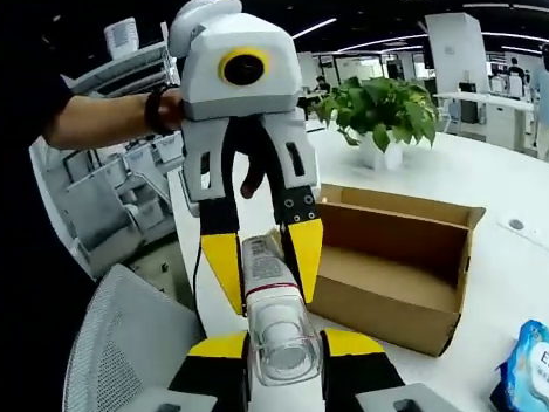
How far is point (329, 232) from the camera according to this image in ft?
1.45

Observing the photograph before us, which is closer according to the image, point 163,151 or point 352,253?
point 352,253

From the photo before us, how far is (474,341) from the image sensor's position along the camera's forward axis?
0.20 m

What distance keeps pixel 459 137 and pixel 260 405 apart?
1.17 metres

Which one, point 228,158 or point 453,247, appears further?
point 453,247

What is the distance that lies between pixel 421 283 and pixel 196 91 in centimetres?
37.0

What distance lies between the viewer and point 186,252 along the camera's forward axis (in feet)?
1.89

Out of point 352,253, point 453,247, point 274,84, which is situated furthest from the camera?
point 352,253

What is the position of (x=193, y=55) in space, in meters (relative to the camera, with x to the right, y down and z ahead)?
(-0.046, -0.086, 0.116)

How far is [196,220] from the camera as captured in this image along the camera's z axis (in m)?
0.72

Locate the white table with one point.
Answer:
(519,252)

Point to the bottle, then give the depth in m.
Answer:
[282,351], 0.078 m

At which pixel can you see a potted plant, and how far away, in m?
(384, 111), 0.588 m

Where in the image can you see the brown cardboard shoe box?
(390,263)

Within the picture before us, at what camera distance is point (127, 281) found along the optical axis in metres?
0.29

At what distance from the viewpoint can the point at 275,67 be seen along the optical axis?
124mm

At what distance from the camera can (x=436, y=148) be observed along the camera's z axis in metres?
0.78

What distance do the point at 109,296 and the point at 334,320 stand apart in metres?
0.30

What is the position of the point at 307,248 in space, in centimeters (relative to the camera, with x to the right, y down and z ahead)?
(1.8, 2.3, 13.4)

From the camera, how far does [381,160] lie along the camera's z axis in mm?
697

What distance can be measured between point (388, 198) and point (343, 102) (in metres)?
0.32
